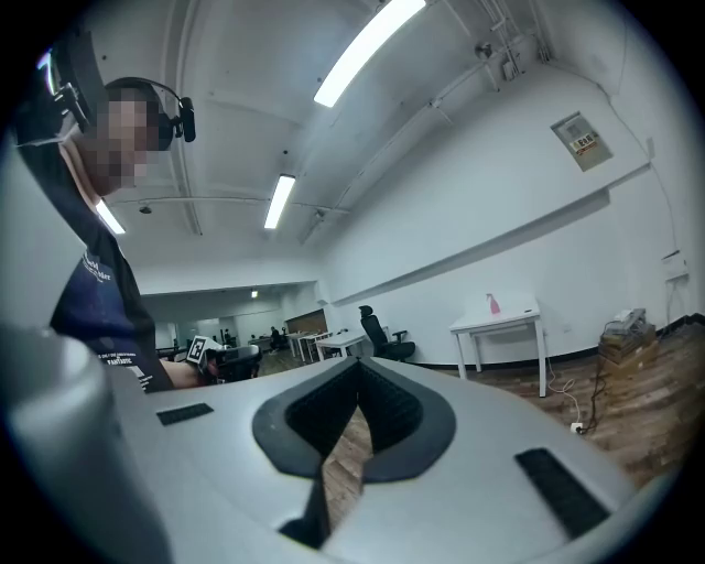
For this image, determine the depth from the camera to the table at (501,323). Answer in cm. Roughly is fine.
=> About 106 centimetres.
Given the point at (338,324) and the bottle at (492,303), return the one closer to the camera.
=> The bottle at (492,303).
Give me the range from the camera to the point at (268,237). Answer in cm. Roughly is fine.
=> About 360 centimetres.
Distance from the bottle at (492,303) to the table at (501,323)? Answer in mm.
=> About 354 millimetres.
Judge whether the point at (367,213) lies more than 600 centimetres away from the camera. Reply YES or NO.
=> NO.
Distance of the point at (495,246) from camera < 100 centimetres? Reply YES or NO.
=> NO.
